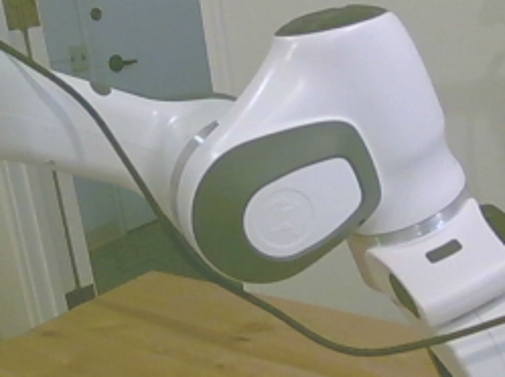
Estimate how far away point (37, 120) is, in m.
0.49
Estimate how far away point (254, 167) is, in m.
0.43
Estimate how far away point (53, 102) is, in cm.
49.3
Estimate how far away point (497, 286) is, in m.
0.45
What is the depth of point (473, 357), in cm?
45.2
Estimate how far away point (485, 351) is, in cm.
45.3
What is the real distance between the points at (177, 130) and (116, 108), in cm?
4.3
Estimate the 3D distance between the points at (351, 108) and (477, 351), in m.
0.15
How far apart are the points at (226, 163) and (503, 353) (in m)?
0.19
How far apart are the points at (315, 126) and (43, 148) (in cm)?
17.7
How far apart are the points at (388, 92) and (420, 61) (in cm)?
3.4
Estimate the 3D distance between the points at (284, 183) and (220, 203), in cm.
3.7
